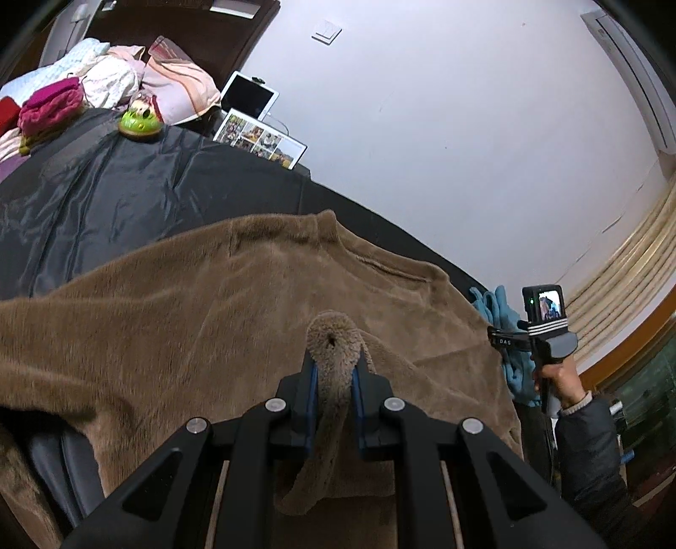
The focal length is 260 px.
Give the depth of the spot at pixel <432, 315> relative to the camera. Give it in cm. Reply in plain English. The spot at pixel <432, 315> lies at roughly 35.2 centimeters from the camera.
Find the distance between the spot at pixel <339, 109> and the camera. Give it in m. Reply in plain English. The estimated depth of the spot at pixel <339, 109> from the camera is 0.812 meters.
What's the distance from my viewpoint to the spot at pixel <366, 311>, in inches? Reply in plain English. The spot at pixel <366, 311> lies at roughly 11.2 inches from the camera.
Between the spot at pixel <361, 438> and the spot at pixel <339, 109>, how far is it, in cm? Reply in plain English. Straight-line distance, the spot at pixel <339, 109> to the spot at pixel <361, 438>: 103.6 centimeters.
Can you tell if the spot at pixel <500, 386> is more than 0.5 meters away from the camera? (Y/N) N
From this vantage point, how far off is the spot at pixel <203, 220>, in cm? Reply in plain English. The spot at pixel <203, 220> has a depth from the camera of 24.6 centimeters.
